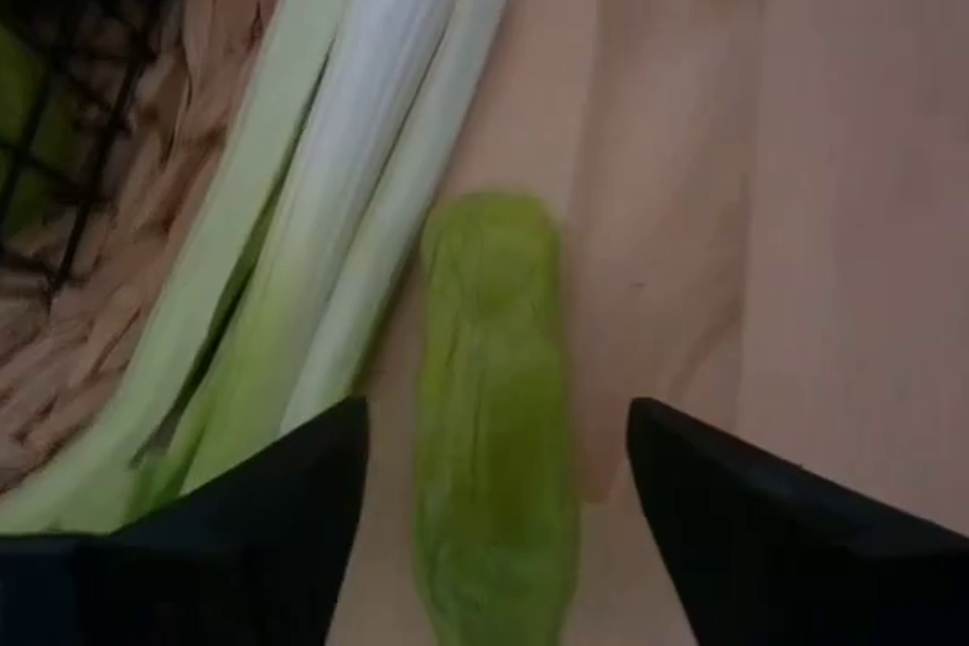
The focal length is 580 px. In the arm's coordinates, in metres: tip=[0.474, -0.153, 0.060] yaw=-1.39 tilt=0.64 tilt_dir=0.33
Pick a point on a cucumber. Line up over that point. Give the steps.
Cucumber: at (490, 413)
Spot straight below the gripper: (515, 448)
Error right in the image ≈ -0.005 m
Error up in the image ≈ 0.009 m
Image right, in the arm's axes = (cos(yaw), sin(yaw)) = (cos(-1.39), sin(-1.39)) = (0.180, -0.984)
Image up, in the arm's axes = (-sin(yaw), cos(yaw)) = (0.984, 0.180)
Move = error right × image right + error up × image up = -0.005 × (0.180, -0.984) + 0.009 × (0.984, 0.180) = (0.008, 0.007) m
Goal = tip + move = (0.474, -0.153) + (0.008, 0.007) = (0.482, -0.146) m
Length of the move = √(0.008² + 0.007²) = 0.011 m
Lined up already (within 0.02 m)? 0.011 < 0.02, so yes
